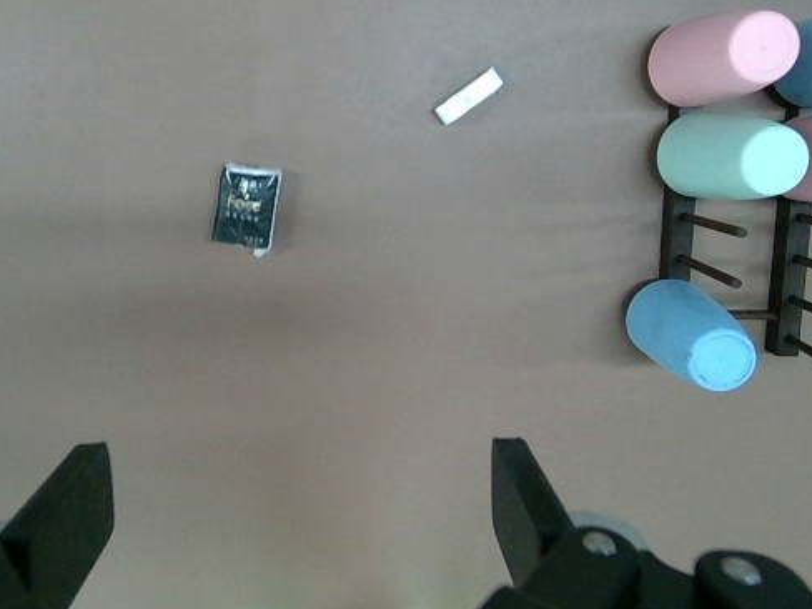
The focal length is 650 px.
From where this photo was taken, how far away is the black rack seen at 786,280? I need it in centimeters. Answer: 59.8 centimeters
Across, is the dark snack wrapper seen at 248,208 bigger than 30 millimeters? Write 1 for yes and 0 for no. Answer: 1
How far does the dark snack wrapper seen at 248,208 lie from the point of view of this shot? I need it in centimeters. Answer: 59.9 centimeters
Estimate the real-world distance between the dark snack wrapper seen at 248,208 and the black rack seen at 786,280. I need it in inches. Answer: 20.0 inches
